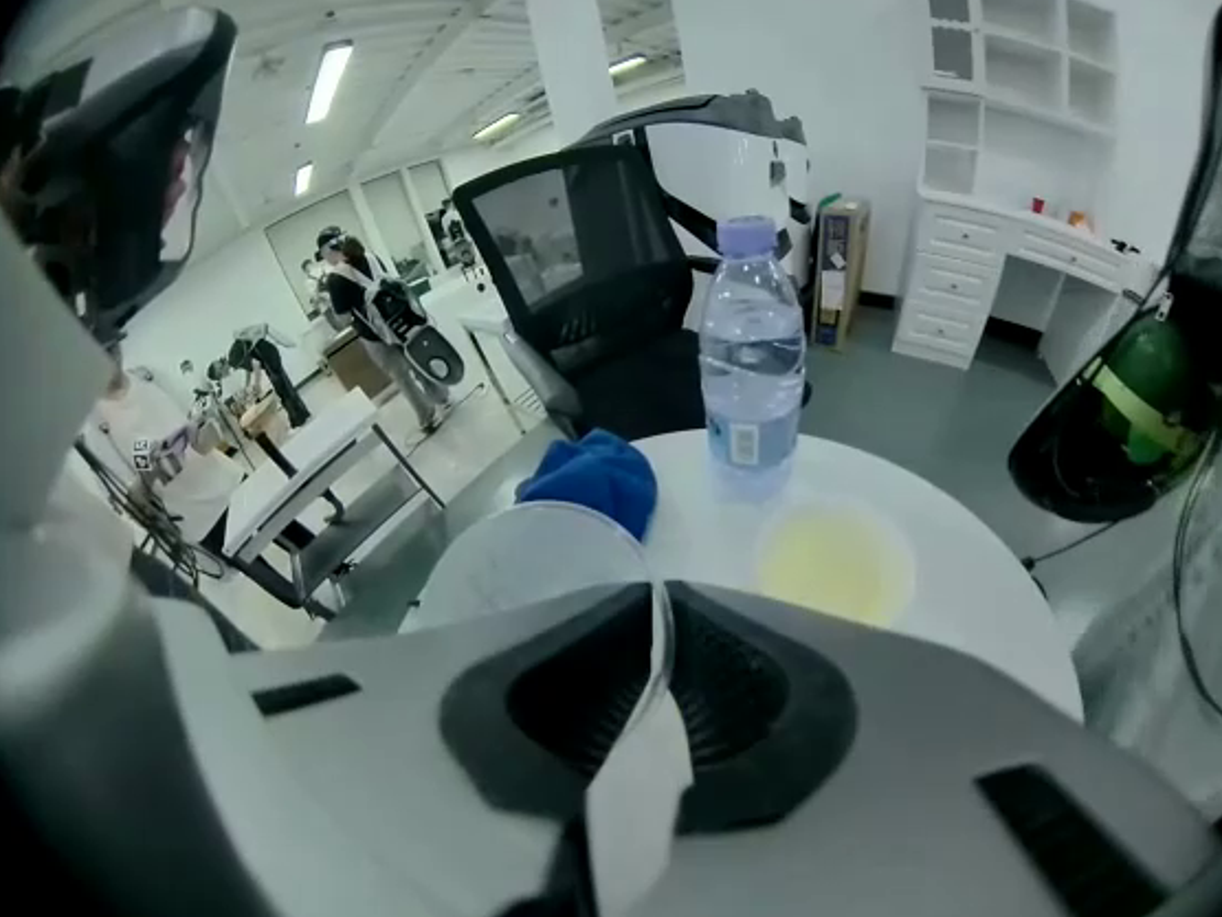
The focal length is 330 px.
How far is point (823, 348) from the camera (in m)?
1.53
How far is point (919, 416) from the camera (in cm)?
111.3
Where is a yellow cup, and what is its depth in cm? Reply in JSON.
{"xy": [838, 566], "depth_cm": 13.9}
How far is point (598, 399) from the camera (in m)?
0.75
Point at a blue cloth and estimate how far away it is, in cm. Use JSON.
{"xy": [590, 476], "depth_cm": 23.8}
